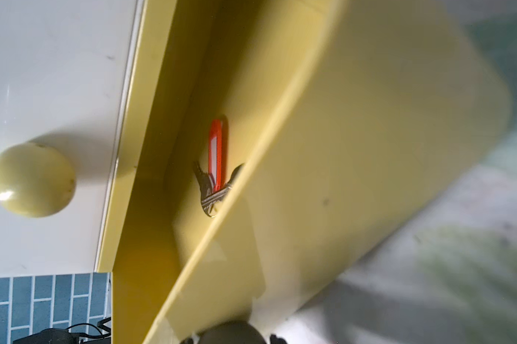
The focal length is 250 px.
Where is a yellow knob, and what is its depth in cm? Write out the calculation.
Position in the image: (34, 179)
Edge pixels: (21, 215), (44, 145)
Apparent size = √((44 - 21)² + (215 - 145)²) = 74 px
Real size ≈ 2.7 cm
Distance = focal length · real size / apparent size = 250 · 2.7 / 74 = 9.1 cm
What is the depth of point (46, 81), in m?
0.09
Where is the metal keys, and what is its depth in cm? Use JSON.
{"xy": [218, 158], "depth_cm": 16.5}
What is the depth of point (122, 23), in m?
0.08
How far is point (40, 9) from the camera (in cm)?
7.3
